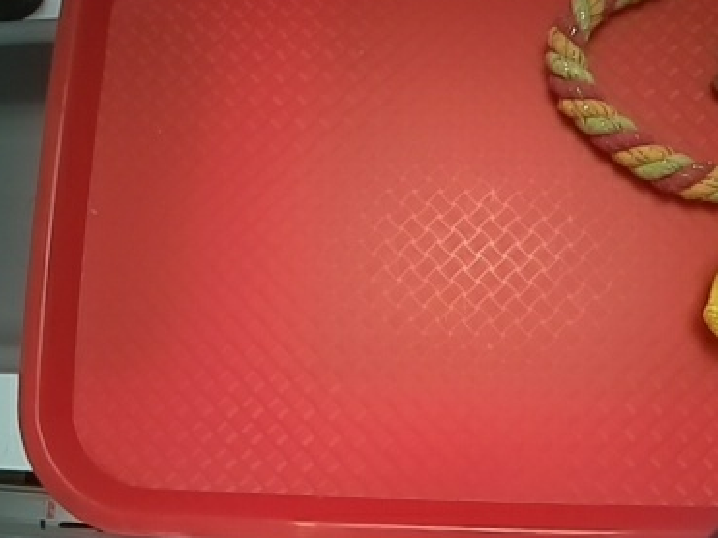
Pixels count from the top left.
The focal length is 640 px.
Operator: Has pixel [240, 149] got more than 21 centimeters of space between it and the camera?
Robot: Yes
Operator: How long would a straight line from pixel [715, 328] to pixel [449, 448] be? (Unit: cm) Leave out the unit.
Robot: 12.3
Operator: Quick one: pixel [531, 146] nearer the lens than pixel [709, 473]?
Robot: No
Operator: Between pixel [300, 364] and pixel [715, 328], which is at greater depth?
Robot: pixel [300, 364]
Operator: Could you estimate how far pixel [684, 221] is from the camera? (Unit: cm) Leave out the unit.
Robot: 27.8
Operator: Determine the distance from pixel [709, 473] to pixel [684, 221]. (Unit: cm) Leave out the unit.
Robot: 11.3
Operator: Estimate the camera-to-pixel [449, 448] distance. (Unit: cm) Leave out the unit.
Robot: 27.0
